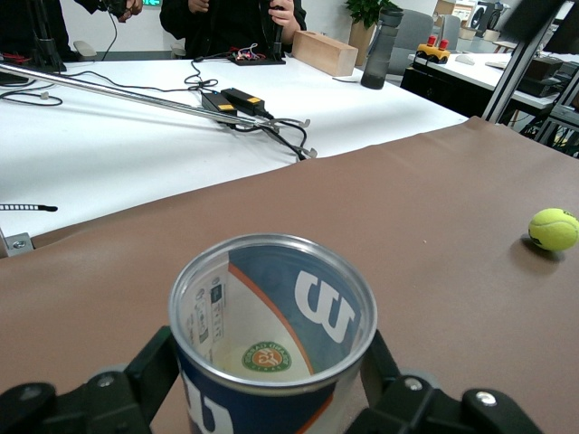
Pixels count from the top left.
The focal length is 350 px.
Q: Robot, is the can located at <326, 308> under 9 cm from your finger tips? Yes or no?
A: Yes
